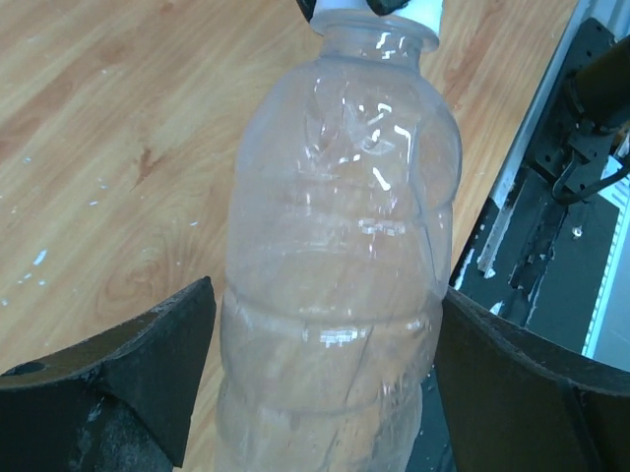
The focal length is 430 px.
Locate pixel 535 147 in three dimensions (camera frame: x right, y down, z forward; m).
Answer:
(0.184, -0.073, 0.349)

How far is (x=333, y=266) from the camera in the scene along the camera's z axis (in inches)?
4.03

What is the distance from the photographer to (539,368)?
7.7 cm

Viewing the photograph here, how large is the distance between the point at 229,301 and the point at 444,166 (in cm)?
6.7

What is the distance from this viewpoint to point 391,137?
0.338 ft

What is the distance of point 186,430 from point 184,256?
136 millimetres

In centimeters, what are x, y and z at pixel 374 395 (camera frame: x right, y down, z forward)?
(1.5, 4.1, 10.8)

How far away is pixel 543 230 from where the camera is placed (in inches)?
13.18

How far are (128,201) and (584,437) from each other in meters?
0.24

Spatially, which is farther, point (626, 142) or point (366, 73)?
point (626, 142)

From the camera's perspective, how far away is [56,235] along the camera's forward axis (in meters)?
0.23

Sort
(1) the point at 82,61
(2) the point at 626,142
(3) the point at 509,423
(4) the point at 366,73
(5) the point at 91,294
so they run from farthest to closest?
(2) the point at 626,142
(1) the point at 82,61
(5) the point at 91,294
(4) the point at 366,73
(3) the point at 509,423

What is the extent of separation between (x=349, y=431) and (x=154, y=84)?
23.7 cm

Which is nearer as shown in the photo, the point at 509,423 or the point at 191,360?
the point at 509,423

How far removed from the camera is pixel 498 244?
12.55 inches

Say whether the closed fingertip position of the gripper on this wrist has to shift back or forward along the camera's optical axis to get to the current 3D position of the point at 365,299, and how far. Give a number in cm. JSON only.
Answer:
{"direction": "back", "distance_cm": 4.6}

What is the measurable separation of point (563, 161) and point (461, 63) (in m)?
0.12

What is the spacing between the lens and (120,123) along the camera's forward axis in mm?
251

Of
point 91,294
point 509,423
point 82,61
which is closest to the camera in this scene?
point 509,423

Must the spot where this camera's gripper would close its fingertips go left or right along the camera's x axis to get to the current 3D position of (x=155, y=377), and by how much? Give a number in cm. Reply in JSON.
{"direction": "left", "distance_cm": 3.8}

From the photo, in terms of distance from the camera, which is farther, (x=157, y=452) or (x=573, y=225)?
(x=573, y=225)

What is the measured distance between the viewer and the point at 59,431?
63 millimetres

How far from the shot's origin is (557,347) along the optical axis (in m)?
0.09

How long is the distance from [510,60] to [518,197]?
0.13 meters

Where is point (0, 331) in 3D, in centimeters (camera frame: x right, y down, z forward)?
(-15.3, 4.7, 20.8)

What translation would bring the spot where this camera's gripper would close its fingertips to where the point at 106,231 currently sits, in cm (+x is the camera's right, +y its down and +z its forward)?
(-11.6, -2.1, 8.5)

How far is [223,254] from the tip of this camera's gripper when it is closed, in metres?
0.12
